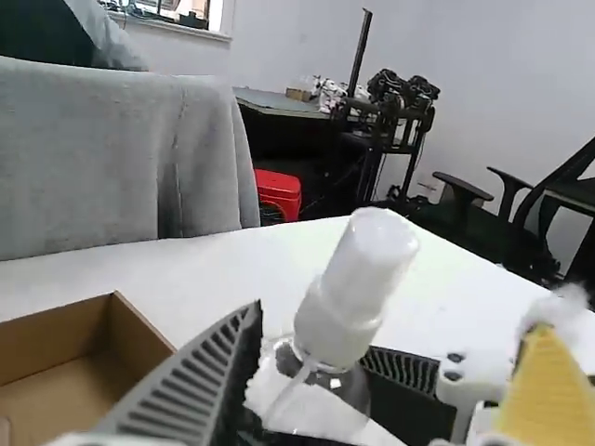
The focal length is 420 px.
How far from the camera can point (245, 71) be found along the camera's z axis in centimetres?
278.8

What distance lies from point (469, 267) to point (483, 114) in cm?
227.0

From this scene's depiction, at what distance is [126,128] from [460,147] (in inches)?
101.93

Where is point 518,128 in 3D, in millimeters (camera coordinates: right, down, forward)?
(1259, -550, 2411)

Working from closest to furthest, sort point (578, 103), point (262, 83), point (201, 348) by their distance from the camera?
point (201, 348) → point (578, 103) → point (262, 83)

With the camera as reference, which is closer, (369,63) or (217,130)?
(217,130)

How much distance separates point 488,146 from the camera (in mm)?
2559

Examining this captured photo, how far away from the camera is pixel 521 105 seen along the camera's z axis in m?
2.38

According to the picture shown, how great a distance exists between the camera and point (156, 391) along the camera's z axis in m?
0.09

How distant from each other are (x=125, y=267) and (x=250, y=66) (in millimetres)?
2562

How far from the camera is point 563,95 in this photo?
219.8 cm

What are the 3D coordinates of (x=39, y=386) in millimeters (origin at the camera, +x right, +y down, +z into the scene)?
(-189, 118, 306)

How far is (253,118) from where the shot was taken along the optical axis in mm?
2148

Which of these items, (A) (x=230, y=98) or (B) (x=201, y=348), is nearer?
(B) (x=201, y=348)

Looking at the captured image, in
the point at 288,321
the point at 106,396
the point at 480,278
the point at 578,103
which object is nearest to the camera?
the point at 106,396

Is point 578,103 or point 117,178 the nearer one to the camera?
point 117,178

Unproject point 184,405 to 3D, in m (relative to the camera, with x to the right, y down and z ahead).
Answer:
(-0.022, 0.036, 0.083)

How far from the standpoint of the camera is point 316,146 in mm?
2387

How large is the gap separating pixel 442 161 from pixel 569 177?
48.23 inches

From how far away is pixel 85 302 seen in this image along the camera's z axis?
0.32 m

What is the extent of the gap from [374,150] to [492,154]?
0.87 meters

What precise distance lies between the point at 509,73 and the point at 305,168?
4.238 ft

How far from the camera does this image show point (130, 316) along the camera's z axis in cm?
32.1
